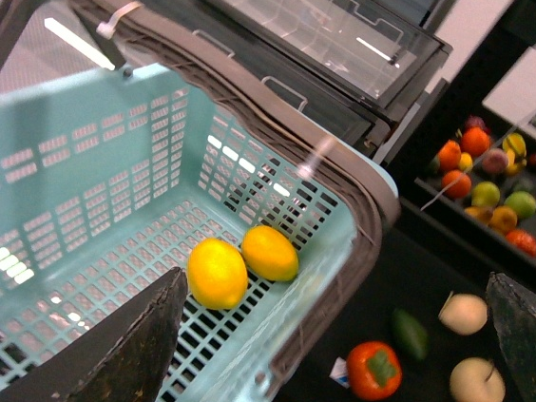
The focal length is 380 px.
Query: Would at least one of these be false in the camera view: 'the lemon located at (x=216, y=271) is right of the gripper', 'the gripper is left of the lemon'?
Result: yes
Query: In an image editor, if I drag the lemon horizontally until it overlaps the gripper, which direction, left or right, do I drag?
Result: right
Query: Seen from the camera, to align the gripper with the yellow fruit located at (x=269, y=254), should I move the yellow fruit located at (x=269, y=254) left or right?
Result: right
